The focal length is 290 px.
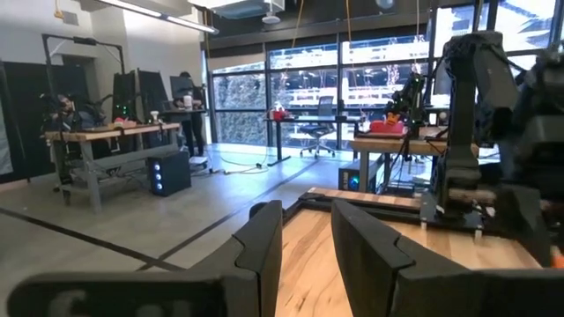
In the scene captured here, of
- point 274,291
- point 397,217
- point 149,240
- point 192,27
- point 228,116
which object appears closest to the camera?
point 274,291

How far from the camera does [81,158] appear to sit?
10.467 ft

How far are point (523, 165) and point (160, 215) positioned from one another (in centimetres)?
314.5

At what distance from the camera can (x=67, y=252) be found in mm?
2267

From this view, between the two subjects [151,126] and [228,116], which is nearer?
[151,126]

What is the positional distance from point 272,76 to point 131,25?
236.5 cm

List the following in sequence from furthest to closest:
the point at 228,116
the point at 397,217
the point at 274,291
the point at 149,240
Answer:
1. the point at 228,116
2. the point at 149,240
3. the point at 397,217
4. the point at 274,291

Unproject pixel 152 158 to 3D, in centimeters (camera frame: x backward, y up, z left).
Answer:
(-350.2, 3.9, 162.2)

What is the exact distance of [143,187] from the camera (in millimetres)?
3920

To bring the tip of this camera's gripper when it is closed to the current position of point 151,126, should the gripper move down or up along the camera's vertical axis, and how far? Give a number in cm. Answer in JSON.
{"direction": "up", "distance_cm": 44.5}

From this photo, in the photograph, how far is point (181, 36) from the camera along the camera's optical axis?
5177 millimetres

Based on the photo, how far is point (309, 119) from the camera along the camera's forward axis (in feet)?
15.297

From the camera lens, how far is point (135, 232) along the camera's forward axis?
2623 millimetres

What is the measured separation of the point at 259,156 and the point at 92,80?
2951 millimetres

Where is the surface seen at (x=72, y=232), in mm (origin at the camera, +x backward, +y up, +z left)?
(-2622, -659, 1961)

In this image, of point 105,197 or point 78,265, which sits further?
point 105,197

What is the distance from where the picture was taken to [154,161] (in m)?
3.490

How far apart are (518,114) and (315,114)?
461.4 centimetres

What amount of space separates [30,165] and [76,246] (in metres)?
2.578

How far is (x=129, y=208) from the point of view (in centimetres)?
319.2

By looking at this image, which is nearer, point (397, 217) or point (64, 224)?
point (397, 217)

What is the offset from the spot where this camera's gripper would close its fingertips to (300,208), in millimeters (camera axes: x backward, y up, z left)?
(-674, -110, -35)

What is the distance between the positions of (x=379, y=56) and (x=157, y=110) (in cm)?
337.7

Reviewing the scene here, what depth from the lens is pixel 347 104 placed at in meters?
4.652

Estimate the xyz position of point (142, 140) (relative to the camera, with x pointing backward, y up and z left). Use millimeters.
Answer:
(-3634, 266, 1809)

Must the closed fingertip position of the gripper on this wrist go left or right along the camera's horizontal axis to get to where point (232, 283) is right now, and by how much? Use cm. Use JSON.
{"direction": "left", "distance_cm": 1.7}

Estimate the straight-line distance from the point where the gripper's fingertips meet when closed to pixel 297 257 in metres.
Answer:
0.476
